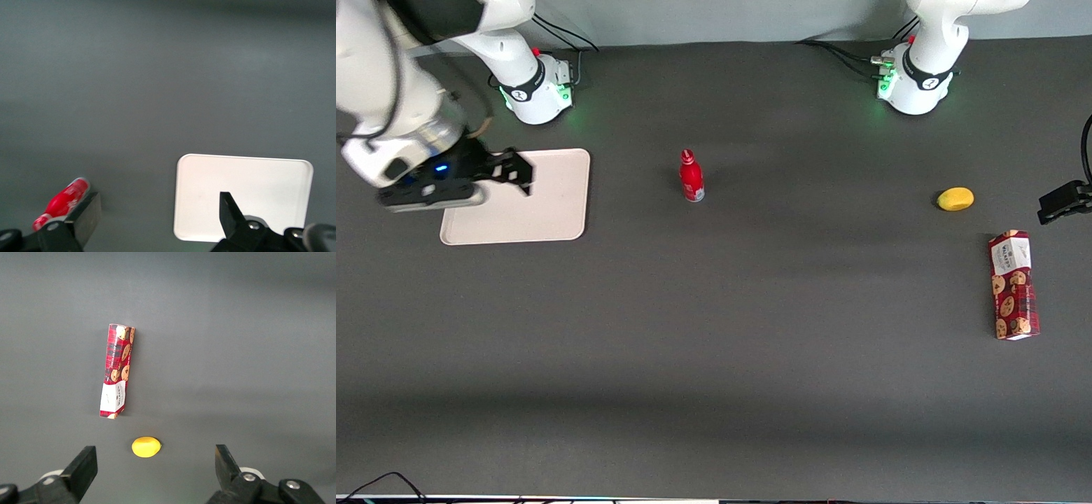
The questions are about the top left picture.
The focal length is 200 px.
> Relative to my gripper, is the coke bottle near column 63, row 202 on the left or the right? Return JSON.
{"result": "left"}
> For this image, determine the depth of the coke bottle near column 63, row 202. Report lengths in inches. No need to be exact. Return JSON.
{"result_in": 18}
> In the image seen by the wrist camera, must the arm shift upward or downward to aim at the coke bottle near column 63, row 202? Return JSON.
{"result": "down"}
